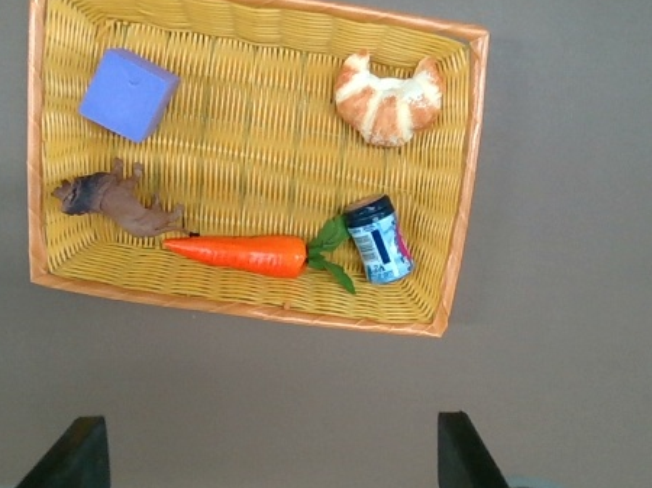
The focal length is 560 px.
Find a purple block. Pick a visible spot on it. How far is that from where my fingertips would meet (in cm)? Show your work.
Where the fingertips would meet: at (275, 422), depth ≈ 16.4 cm
Purple block: at (129, 91), depth ≈ 48.5 cm
Ahead = object depth − fingertip depth = 48.5 − 16.4 = 32.1 cm
Right of the fingertips ≈ -14.7 cm
Down from the fingertips ≈ -16.9 cm
Straight-line distance = √(ahead² + right² + down²) = √(32.1² + (-14.7)² + (-16.9)²) = 39.1 cm
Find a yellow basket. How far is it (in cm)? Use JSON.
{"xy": [252, 149], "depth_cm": 56.2}
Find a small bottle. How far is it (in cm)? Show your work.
Pixel: (371, 219)
Opposite edges: (363, 198), (393, 282)
Size in the image = √((393 − 363)² + (282 − 198)²) = 89 px
Physical size ≈ 8.4 cm
Distance = focal length × physical size / size in the image = 560 × 8.4 / 89 = 52.9 cm
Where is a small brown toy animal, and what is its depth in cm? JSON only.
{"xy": [100, 193], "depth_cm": 51.1}
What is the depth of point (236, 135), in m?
0.559
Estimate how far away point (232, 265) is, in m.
0.556
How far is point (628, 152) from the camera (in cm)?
57.0
